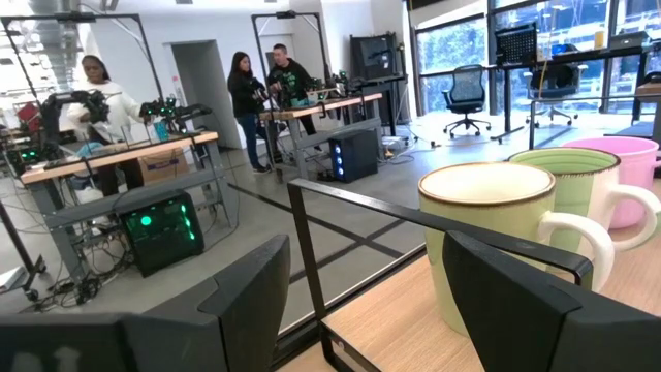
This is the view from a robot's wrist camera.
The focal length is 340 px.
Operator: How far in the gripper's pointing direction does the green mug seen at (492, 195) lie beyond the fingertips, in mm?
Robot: 119 millimetres
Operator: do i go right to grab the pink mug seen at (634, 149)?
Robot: yes
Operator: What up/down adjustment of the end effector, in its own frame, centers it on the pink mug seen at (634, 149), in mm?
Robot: 29 millimetres down
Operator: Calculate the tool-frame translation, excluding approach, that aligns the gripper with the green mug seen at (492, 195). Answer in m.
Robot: 0.10 metres to the right, 0.03 metres down
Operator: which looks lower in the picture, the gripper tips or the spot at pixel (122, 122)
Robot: the gripper tips
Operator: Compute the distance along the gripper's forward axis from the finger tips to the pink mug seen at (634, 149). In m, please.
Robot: 0.27 metres
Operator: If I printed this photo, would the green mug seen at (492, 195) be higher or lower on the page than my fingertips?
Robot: higher
